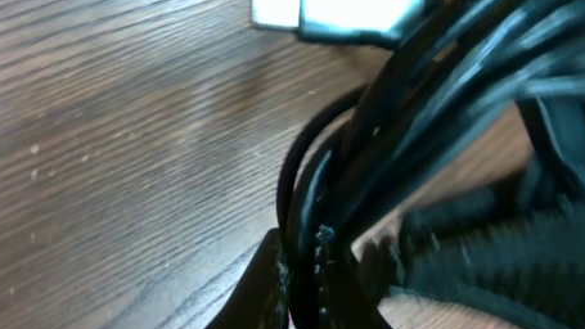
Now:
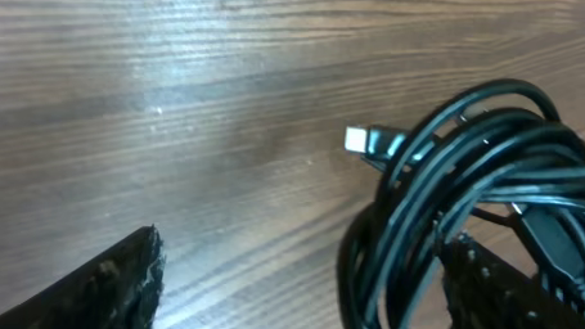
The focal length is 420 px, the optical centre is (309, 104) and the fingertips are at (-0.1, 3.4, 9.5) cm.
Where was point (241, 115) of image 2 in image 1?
[148, 123]
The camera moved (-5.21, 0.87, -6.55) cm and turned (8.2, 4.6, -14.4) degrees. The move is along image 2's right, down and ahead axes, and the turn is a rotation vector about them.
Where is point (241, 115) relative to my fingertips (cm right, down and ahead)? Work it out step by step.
Same point in image 1: (148, 123)
Lens distortion: small
With the camera's turn undone = (148, 123) rotated by (-8.2, -4.6, 14.4) degrees = (99, 138)
Disparity in x = 99 - 241 = -142 px
Pixels from centre = 99 - 309 = -210 px
Depth = (focal length * move right - pixels from centre * move ahead) / disparity = (420 * (-5.21) - (-210) * (-6.55)) / (-142) = (-2188.2 - 1375.5) / (-142) = -3563.7 / (-142) = 25.1 cm
Right of the camera = (x - centre x) * depth / focal length = (241 - 309) * 25.1 / 420 = -4.1 cm
Down from the camera = (y - centre y) * depth / focal length = (115 - 104) * 25.1 / 420 = 0.7 cm
Offset = (right, down, depth) - fingertips = (-4.1, 0.7, 25.1) - (-0.1, 3.4, 9.5) = (-4.0, -2.7, 15.6) cm
Between the fingers? no
